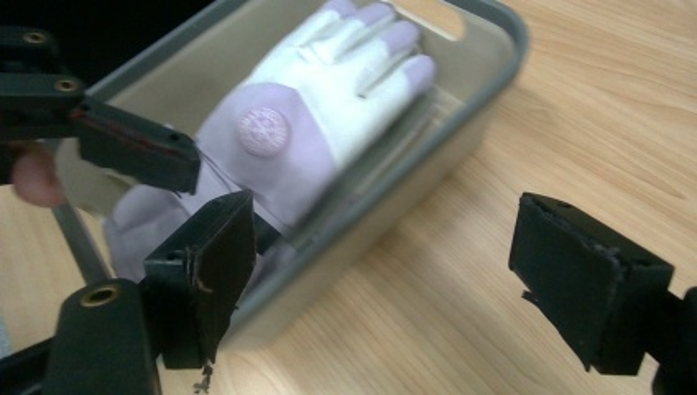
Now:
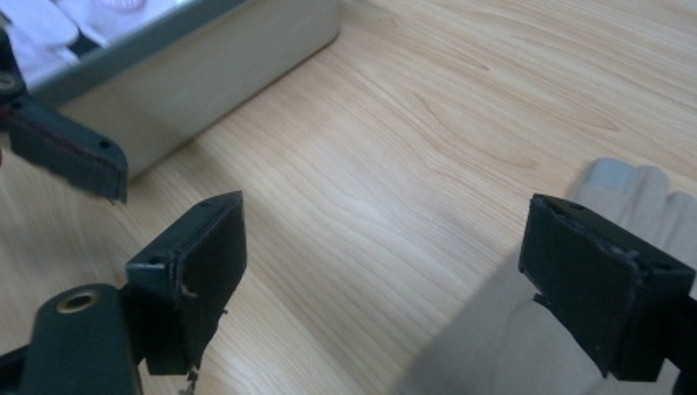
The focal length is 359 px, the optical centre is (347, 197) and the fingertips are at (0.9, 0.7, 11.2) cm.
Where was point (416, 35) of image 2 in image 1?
[579, 138]
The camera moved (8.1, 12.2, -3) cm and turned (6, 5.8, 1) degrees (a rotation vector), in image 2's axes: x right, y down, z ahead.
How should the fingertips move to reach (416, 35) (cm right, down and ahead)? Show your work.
Match in image 1: (579, 138)
Lens distortion: small
Corrected for the turn = (579, 138) rotated by (-6, -5.8, -1) degrees = (528, 175)
Parallax in y = 175 - 35 = 140 px
Pixels from centre = 175 - 197 = -22 px
Depth = (focal length * move down - pixels from centre * move ahead) / parallax = (359 * 12.2 - (-22) * (-3)) / 140 = (4379.8 - 66) / 140 = 4313.8 / 140 = 30.8 cm
Right of the camera = (x - centre x) * depth / focal length = (416 - 347) * 30.8 / 359 = 5.9 cm
Down from the camera = (y - centre y) * depth / focal length = (35 - 197) * 30.8 / 359 = -13.9 cm
From the fingertips = (right, down, depth) - fingertips = (5.9, -13.9, 30.8) - (0.9, 0.7, 11.2) = (5.0, -14.6, 19.6) cm
Is that point where the fingertips would close? no
